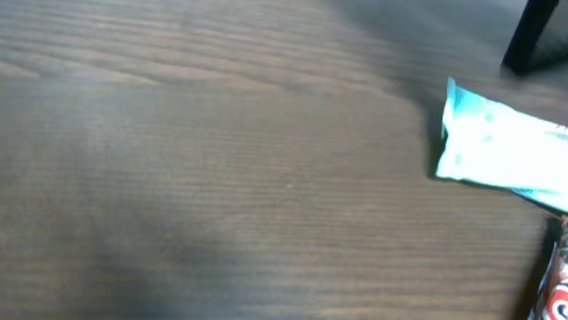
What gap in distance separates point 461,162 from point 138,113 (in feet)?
0.70

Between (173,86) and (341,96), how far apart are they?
0.12m

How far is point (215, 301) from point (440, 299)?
0.12 meters

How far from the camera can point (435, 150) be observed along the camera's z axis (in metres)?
0.33

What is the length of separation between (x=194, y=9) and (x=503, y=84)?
0.27 meters

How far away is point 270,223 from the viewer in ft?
0.82

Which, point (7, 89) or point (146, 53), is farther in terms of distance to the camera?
point (146, 53)

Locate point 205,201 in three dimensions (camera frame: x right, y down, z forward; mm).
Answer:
(-44, 23, 247)

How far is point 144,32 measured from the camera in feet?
1.06

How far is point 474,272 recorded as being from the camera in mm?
268

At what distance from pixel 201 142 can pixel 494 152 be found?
0.648 ft

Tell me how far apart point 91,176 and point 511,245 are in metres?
0.25

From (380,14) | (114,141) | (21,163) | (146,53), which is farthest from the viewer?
(380,14)

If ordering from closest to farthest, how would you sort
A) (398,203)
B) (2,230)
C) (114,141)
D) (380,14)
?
(2,230), (114,141), (398,203), (380,14)

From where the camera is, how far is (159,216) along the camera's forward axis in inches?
9.12

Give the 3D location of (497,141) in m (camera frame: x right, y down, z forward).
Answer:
(0.144, -0.012, 0.324)

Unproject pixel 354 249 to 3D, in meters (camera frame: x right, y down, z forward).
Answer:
(0.038, 0.050, 0.254)

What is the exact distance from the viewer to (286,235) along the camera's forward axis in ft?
0.81

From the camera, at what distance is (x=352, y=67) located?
1.195ft

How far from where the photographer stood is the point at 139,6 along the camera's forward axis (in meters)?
0.34

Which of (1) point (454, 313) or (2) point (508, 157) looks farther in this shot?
(2) point (508, 157)

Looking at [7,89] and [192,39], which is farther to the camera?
[192,39]

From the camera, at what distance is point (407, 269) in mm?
256
